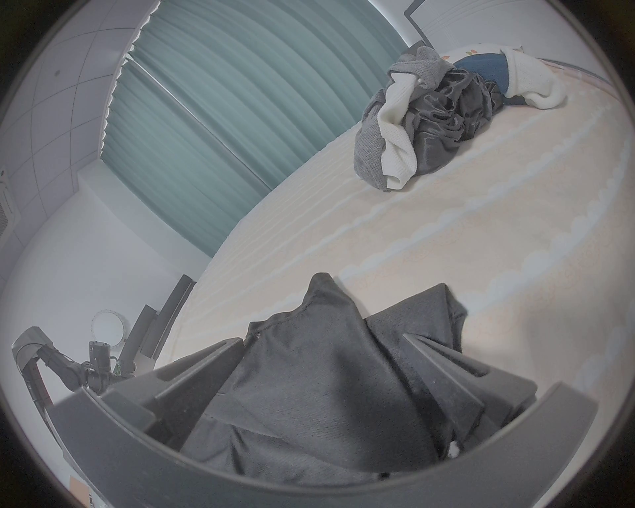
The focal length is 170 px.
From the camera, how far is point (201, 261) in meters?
2.331

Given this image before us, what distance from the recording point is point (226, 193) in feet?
5.538

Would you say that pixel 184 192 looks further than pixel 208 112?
Yes

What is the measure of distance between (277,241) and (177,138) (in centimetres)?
195.9

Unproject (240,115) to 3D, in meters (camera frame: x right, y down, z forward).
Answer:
(-0.654, -1.186, 1.142)

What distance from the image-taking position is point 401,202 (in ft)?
0.622

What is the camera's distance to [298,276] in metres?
0.238

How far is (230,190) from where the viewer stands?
5.435ft

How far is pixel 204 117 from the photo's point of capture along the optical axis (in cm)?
112.8

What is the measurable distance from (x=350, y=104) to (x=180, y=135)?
64.66 inches

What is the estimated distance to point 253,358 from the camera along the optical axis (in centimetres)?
17.9

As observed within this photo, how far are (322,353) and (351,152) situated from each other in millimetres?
523

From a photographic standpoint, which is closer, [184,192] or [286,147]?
[286,147]

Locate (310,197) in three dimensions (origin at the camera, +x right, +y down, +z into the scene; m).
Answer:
(-0.016, -0.150, 0.440)

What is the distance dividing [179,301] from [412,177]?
2623 millimetres

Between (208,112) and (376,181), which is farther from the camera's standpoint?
(208,112)

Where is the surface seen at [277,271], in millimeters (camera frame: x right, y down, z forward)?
(-68, 29, 294)

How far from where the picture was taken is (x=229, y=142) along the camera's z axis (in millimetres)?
1305

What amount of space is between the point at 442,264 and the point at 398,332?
6.3 cm

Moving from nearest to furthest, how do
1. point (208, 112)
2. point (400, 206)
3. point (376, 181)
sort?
point (400, 206)
point (376, 181)
point (208, 112)

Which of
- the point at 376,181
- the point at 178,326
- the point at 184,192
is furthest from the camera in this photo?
the point at 184,192

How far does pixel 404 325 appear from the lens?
0.099 m

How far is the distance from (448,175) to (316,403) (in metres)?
0.262
